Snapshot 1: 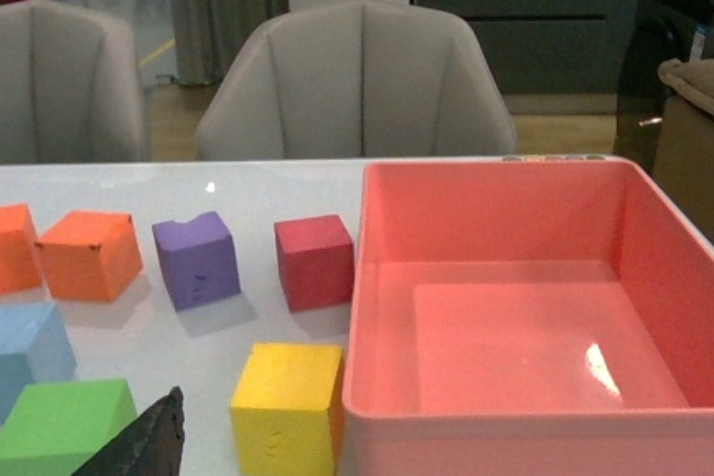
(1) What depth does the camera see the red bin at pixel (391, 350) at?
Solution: ~53.4 cm
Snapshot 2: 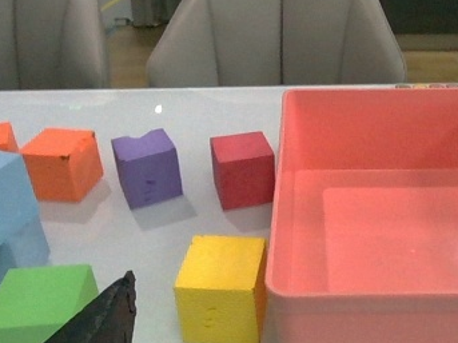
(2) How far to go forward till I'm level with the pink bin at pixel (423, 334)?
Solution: ~16.5 cm
